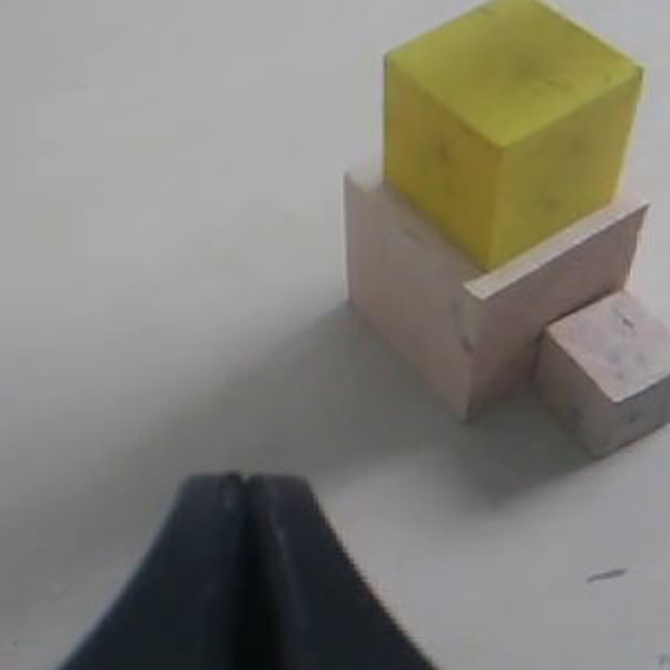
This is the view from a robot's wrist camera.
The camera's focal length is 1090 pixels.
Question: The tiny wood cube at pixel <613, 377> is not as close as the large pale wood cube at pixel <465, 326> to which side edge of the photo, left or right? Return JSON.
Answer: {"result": "left"}

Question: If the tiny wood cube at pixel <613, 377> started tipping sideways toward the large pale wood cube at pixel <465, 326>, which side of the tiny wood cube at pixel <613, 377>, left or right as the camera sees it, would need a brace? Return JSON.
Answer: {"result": "left"}

